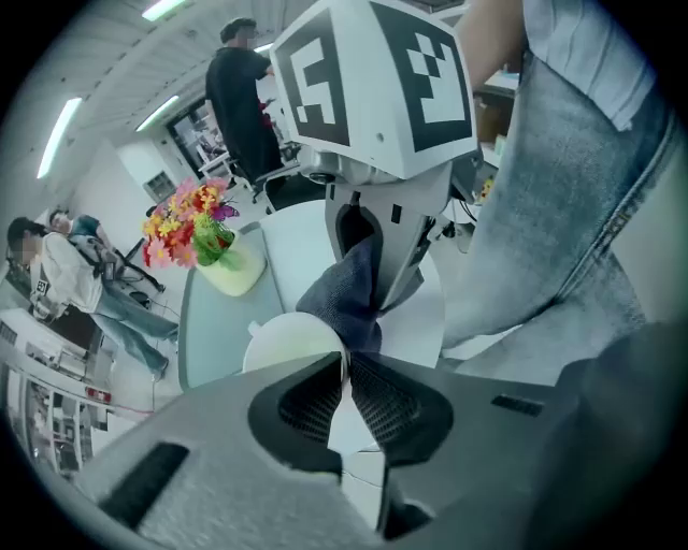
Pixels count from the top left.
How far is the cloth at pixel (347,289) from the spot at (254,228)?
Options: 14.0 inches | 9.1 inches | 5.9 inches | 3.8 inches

14.0 inches

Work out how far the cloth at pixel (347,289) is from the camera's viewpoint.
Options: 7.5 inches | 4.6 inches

4.6 inches

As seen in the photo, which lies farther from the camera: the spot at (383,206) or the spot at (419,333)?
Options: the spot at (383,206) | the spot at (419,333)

the spot at (419,333)

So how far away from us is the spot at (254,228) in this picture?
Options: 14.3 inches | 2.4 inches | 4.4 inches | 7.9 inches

14.3 inches

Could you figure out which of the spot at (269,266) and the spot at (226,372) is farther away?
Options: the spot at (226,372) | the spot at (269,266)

the spot at (269,266)

